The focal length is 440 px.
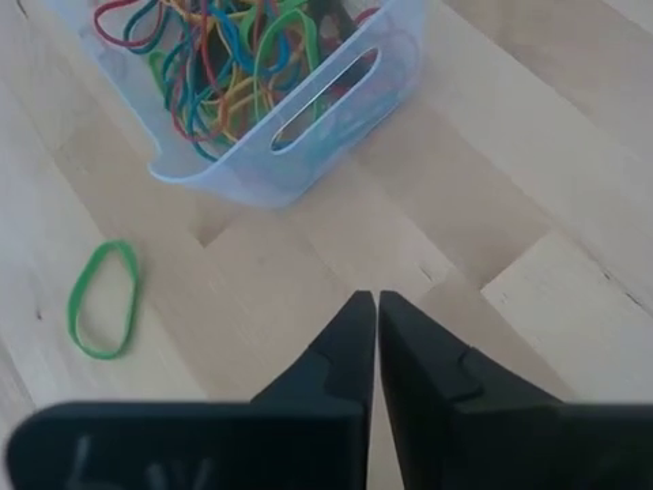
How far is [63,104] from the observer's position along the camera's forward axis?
0.30 m

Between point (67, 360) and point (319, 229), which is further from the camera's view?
point (67, 360)

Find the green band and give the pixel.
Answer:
[104,300]

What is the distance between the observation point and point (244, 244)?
0.792 ft

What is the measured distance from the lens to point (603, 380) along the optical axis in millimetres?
181

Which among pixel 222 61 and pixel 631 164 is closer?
pixel 631 164

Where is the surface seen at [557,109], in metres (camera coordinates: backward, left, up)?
(-0.207, -0.110, 0.065)

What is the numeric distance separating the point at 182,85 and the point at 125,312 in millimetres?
132

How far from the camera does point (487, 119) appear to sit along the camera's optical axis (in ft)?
0.71

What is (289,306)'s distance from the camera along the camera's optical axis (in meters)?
0.23

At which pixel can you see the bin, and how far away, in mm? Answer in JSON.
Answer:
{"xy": [351, 95], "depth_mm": 194}

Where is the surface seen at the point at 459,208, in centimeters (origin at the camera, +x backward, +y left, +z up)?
(-21.2, -6.4, 1.7)

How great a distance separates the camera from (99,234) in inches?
10.67

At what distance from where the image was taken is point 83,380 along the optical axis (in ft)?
0.84

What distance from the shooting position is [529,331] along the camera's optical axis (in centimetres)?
19.3

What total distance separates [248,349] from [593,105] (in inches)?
8.11

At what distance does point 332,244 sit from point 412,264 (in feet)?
0.14

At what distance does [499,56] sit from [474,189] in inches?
2.79

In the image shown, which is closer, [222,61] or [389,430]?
[389,430]
